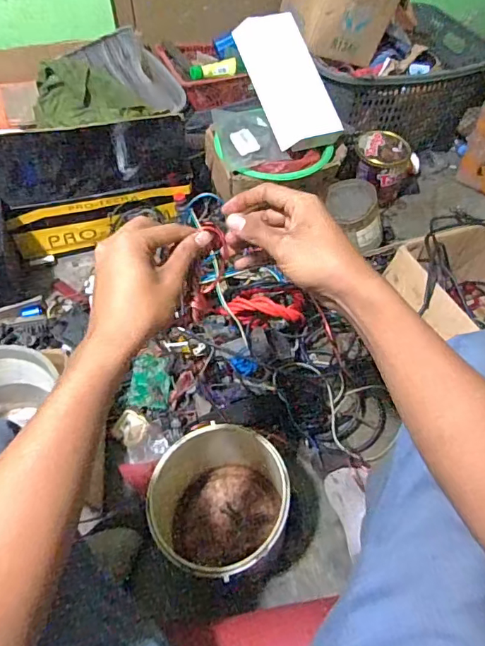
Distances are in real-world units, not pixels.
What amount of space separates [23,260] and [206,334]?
1.485 ft

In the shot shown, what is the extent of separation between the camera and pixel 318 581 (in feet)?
2.57

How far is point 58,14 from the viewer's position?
1.06m

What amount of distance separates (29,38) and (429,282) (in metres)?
1.05

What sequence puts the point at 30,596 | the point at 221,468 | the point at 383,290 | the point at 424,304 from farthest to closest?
the point at 221,468 → the point at 424,304 → the point at 383,290 → the point at 30,596

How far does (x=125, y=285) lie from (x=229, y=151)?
732 mm

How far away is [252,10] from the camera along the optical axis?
1.17 metres

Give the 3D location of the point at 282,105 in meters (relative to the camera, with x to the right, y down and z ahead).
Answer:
(0.093, -0.497, 1.021)

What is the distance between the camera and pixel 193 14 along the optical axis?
44.80 inches

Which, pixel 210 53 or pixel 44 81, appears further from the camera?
pixel 210 53

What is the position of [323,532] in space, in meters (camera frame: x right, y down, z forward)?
(0.136, 0.329, 0.807)

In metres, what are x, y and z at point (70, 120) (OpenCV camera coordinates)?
(-0.353, -0.427, 0.988)

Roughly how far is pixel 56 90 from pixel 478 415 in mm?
990

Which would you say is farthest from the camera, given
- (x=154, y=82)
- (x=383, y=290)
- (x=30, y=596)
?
(x=154, y=82)

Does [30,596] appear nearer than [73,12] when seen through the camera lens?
Yes

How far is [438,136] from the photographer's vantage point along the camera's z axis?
49.77 inches

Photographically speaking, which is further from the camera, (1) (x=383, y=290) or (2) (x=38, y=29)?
(2) (x=38, y=29)

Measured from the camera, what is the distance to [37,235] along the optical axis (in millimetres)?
1100

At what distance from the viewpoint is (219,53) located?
3.853 ft

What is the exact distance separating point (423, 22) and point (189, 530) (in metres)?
1.38

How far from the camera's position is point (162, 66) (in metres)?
1.06

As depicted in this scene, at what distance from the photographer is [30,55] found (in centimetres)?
111.2

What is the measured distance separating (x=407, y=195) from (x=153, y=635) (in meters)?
1.11
